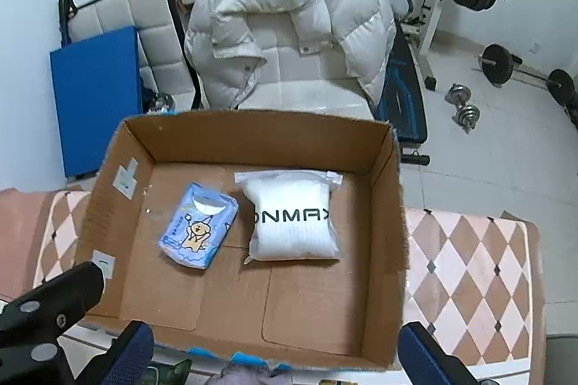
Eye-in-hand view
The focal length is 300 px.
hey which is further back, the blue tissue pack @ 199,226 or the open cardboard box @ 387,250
The blue tissue pack
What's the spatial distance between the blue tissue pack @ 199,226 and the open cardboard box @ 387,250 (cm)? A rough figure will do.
Approx. 20 cm
